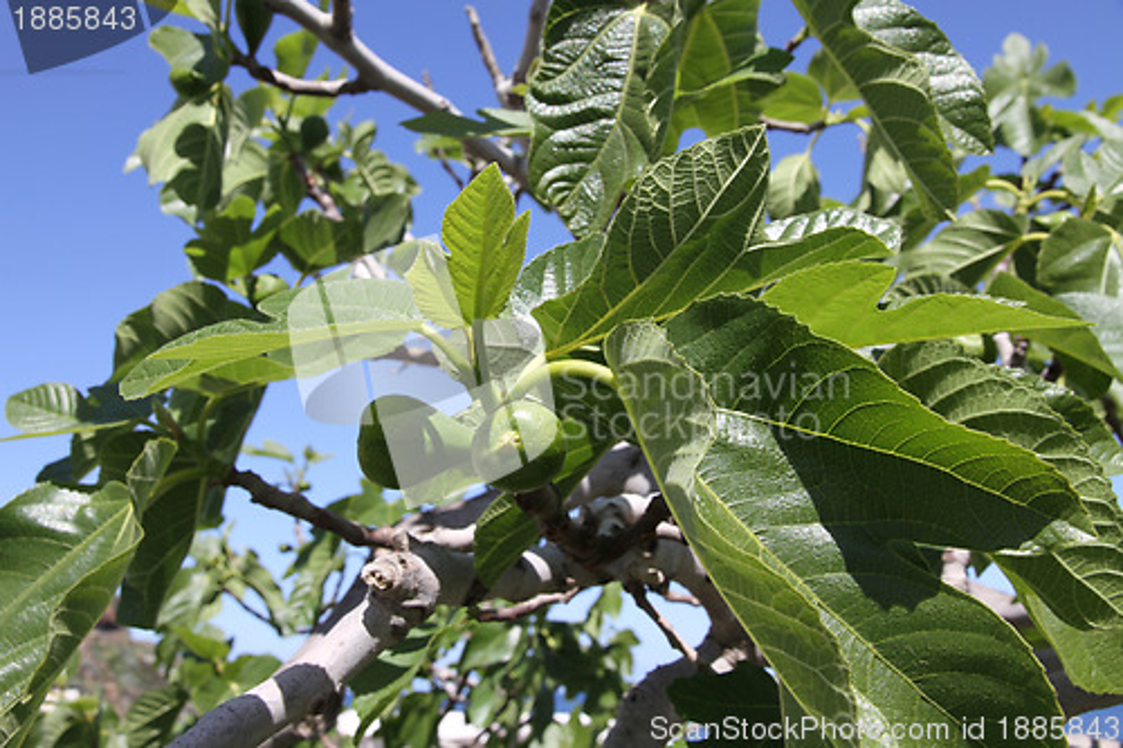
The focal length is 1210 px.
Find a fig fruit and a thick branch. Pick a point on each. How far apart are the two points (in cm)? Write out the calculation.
Fig fruit: at (519, 445), depth ≈ 36.5 cm
Thick branch: at (324, 659), depth ≈ 50.2 cm
Difference in the image plane ≈ 13.0 cm
Depth difference = 50.2 - 36.5 = 13.7 cm
Straight-line distance = √(difference in the image plane² + depth difference²) = √(13.0² + 13.7²) = 18.9 cm
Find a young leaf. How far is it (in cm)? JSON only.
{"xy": [906, 322], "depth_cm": 39.7}
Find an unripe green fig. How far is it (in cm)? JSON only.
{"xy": [409, 441], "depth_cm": 39.1}
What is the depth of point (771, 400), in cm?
36.7
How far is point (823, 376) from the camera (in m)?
0.36
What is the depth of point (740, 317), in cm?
36.1
